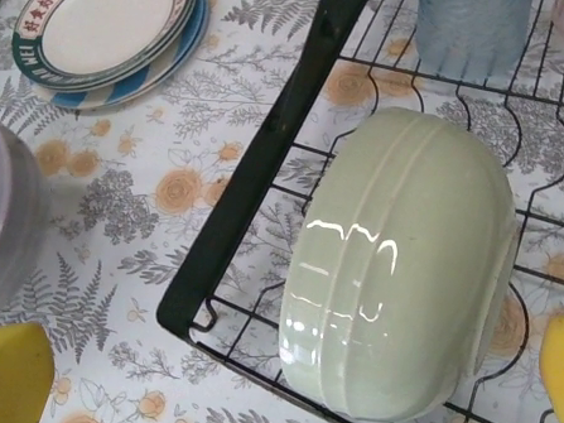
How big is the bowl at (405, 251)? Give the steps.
True size: about 13.3 cm
Edge pixels: (351, 415), (449, 123)
Size in pixels = sqrt((449 - 351)^2 + (415 - 123)^2) = 308 px
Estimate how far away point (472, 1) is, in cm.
32.0
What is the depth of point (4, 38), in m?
0.576
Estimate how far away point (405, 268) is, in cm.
18.4
